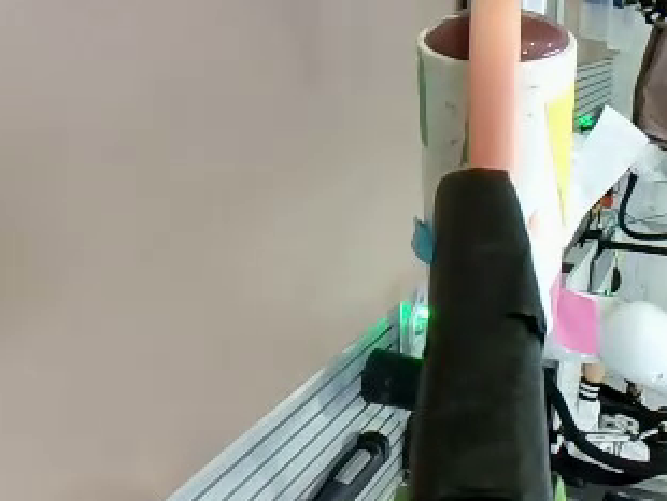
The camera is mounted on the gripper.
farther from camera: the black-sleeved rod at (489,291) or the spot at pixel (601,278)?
the spot at pixel (601,278)

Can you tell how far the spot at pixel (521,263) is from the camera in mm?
143mm

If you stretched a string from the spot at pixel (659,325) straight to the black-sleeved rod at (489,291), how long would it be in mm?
993mm

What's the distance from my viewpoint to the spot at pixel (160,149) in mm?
437mm

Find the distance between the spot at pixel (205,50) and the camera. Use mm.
457mm

